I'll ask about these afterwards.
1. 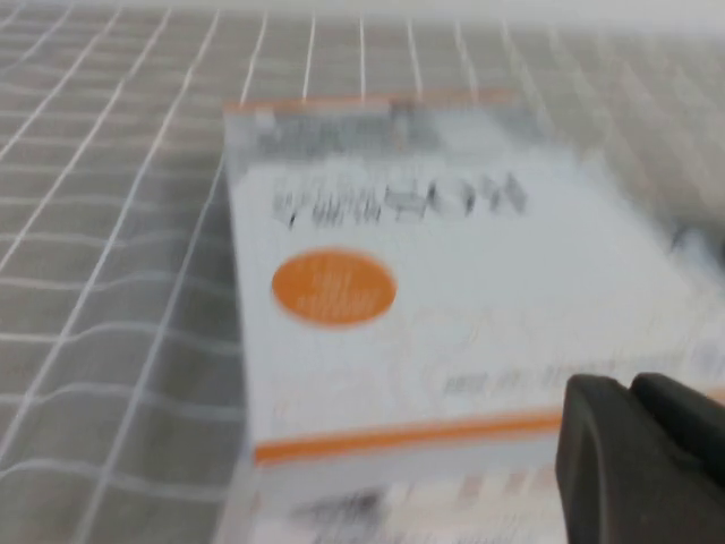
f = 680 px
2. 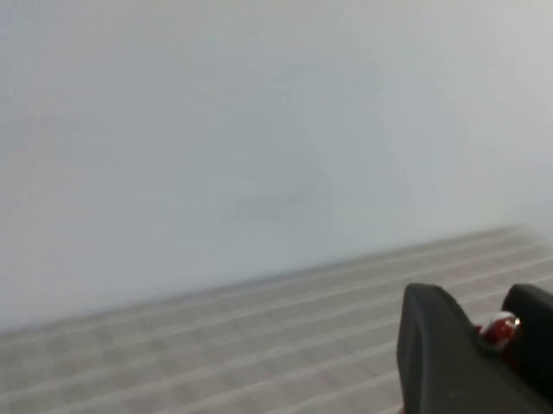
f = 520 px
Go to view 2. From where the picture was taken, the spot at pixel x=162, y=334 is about 20.2 in away.
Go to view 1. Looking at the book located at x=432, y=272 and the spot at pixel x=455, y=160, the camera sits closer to the book located at x=432, y=272.
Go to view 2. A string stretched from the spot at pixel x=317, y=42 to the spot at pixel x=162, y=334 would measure 12.8 in.
